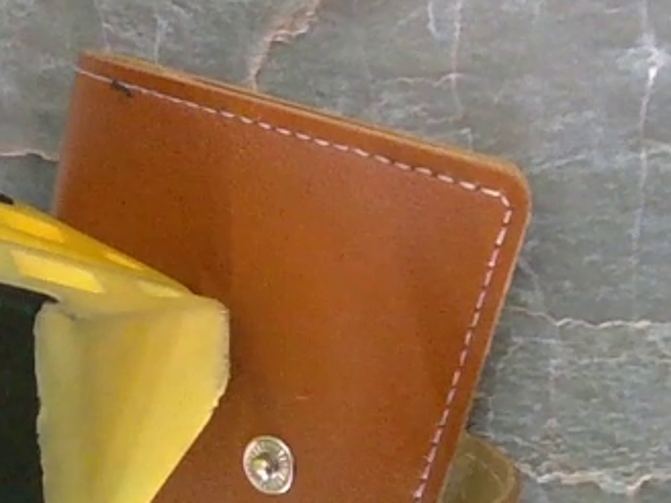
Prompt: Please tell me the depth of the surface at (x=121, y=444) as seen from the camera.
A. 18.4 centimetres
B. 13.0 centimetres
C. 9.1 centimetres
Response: C

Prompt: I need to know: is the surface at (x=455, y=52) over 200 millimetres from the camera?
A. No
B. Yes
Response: A

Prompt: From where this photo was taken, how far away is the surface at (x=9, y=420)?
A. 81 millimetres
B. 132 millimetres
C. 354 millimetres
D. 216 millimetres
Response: A

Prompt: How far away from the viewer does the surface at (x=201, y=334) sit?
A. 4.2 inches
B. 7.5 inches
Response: A

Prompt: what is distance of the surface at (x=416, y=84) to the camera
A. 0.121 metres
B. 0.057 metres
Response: A

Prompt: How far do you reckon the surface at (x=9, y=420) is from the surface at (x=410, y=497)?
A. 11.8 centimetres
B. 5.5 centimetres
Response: B

